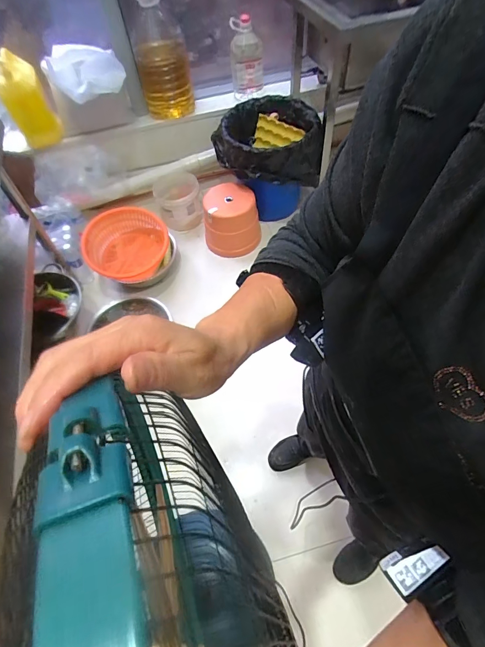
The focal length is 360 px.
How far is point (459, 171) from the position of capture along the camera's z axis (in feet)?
0.65

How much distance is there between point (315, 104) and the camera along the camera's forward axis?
2064 mm

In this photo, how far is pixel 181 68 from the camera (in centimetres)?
183.1

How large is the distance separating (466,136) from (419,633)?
1.301ft

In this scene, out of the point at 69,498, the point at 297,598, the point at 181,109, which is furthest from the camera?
the point at 181,109

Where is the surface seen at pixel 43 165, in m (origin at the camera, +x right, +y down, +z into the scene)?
(-1.083, -0.861, 1.968)

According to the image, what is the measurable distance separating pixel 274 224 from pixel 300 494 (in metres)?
1.37

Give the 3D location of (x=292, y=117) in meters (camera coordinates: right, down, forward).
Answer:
(0.243, -0.994, 1.744)

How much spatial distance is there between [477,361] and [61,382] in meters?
0.24

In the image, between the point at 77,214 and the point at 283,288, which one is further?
the point at 77,214

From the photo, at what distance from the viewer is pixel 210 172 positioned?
2210mm

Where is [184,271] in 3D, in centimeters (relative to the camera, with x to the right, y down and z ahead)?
(-30.0, -26.6, 186.9)

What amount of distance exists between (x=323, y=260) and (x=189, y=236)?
6.026 feet

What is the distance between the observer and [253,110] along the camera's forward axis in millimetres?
1737

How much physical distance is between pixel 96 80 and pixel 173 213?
68.2cm

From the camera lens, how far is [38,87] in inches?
73.61

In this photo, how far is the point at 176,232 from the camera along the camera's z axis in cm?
201.8

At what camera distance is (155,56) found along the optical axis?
173.1 cm

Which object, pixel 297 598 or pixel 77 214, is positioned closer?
pixel 297 598

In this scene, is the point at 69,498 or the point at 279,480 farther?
the point at 279,480

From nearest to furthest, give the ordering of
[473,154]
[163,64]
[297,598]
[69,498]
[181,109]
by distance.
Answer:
[69,498]
[473,154]
[297,598]
[163,64]
[181,109]

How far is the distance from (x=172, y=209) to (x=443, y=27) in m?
1.85

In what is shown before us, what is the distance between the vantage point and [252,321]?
293 millimetres
